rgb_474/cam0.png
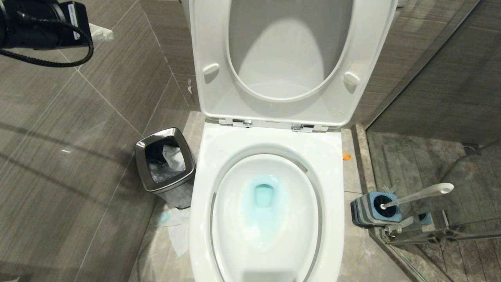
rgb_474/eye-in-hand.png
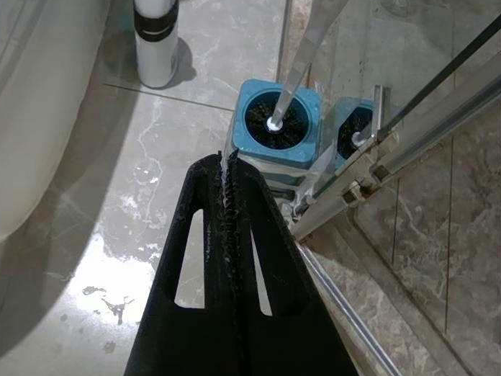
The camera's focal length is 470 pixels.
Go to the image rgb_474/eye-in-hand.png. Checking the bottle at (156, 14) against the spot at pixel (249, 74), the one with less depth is the bottle at (156, 14).
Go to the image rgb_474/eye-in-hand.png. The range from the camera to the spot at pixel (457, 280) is seven hundred twenty-eight millimetres.
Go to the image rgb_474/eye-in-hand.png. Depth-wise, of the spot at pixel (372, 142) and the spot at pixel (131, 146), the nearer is the spot at pixel (372, 142).
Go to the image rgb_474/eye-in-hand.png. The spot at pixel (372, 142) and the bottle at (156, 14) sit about three hundred thirty-eight millimetres from each other.
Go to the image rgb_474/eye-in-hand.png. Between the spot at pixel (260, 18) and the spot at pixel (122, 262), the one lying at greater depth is the spot at pixel (260, 18).
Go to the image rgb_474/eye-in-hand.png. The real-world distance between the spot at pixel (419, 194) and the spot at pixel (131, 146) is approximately four hundred fifty-six millimetres.
